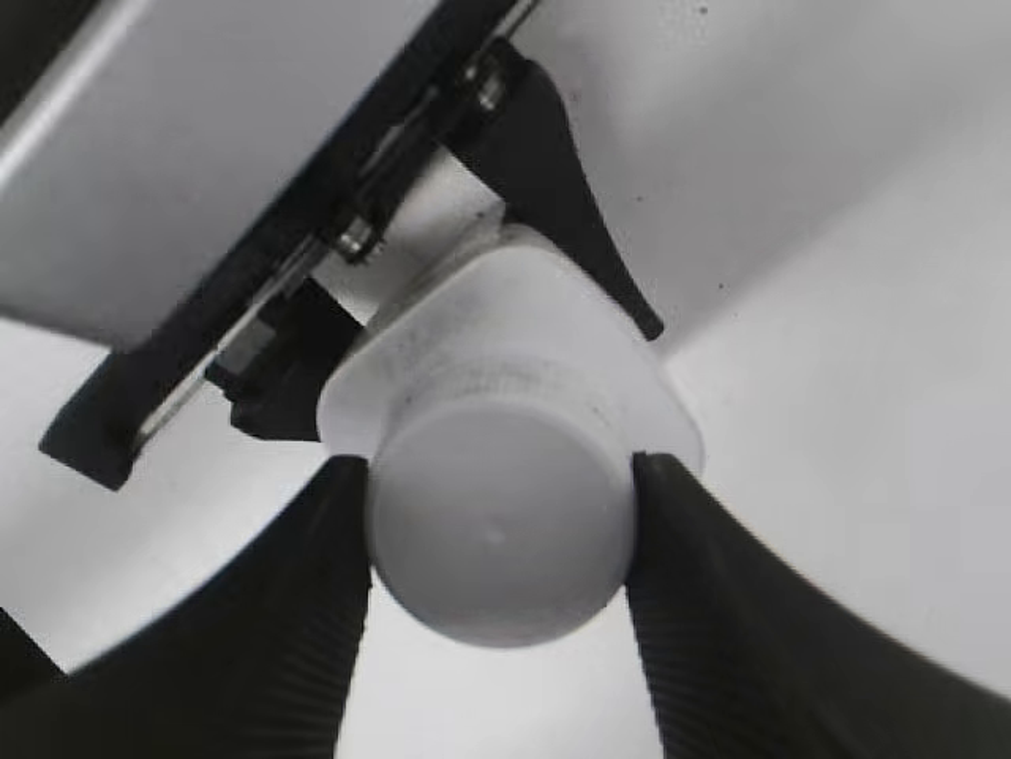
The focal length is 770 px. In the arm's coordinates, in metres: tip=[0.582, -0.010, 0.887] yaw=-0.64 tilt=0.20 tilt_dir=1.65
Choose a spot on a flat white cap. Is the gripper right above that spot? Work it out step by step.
Flat white cap: at (498, 539)
Where the gripper would land: (502, 514)
Offset right in the image ~ 0.001 m
Offset up in the image ~ 0.004 m
Image right, in the arm's axes = (cos(yaw), sin(yaw)) = (cos(-0.64), sin(-0.64)) = (0.802, -0.597)
Image up, in the arm's axes = (-sin(yaw), cos(yaw)) = (0.597, 0.802)
Move = offset right * image right + offset up * image up = 0.001 * (0.802, -0.597) + 0.004 * (0.597, 0.802) = (0.003, 0.003) m
Target = tip + move = (0.582, -0.010) + (0.003, 0.003) = (0.585, -0.007) m
Length of the move = sqrt(0.003**2 + 0.003**2) = 0.004 m
Lined up (within 0.02 m)? 0.004 < 0.02, so yes
